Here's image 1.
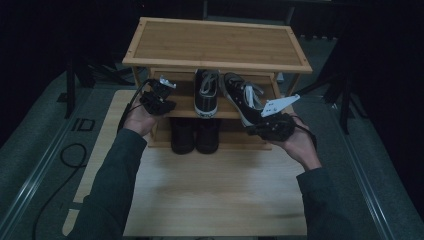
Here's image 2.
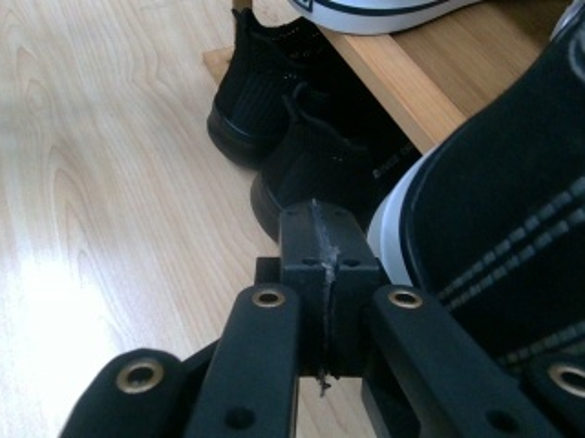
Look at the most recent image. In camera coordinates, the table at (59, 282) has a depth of 30.1 centimeters.
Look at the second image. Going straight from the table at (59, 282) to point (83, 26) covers 31.1 centimeters.
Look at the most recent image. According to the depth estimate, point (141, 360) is 5.9 centimeters from the camera.
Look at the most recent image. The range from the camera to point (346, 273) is 8.3 centimeters.
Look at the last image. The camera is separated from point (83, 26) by 44.2 centimeters.
